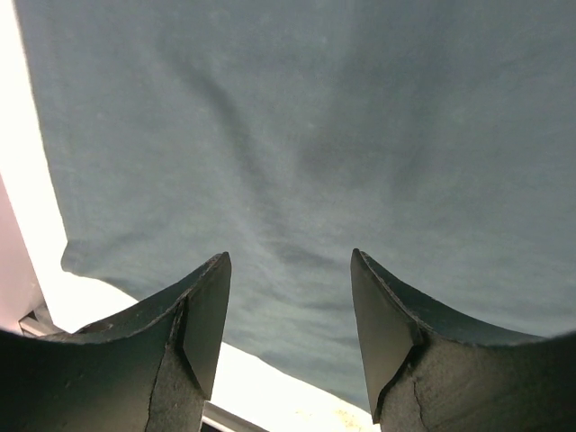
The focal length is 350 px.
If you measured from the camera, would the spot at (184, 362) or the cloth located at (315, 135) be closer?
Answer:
The spot at (184, 362).
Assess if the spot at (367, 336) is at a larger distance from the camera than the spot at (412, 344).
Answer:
Yep.
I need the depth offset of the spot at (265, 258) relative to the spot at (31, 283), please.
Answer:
-0.132 m.
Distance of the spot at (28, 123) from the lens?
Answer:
0.244 m.
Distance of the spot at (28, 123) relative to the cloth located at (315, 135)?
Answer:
0.210 m.
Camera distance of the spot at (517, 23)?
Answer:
0.127 m.
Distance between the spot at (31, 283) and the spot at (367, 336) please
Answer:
0.380 m.
